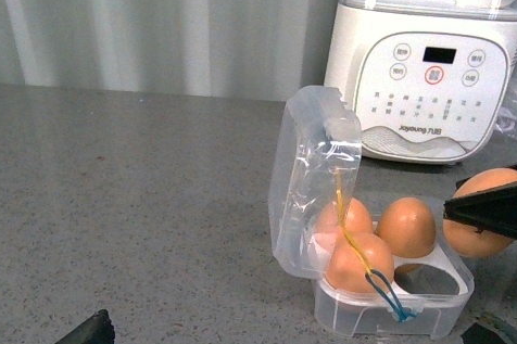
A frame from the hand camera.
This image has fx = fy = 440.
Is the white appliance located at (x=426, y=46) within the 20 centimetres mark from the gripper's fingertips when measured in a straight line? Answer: Nope.
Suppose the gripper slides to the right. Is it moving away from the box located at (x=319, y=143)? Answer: Nope.
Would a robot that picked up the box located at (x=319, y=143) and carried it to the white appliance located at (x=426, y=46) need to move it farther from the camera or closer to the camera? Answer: farther
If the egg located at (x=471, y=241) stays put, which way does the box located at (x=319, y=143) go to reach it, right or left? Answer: right
